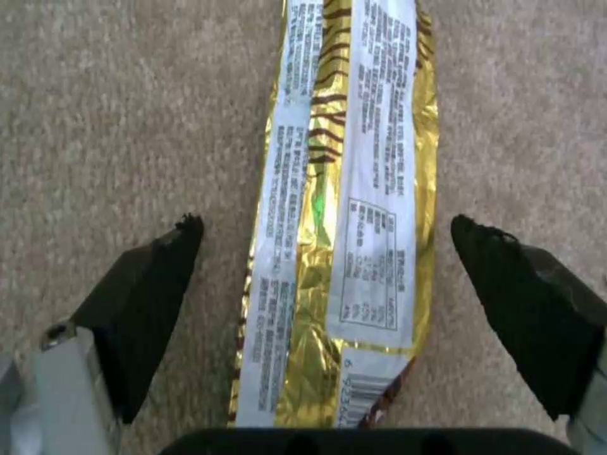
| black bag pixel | no black bag visible |
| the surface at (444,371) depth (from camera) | 0.139 m |
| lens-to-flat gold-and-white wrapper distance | 0.113 m |
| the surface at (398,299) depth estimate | 0.116 m |
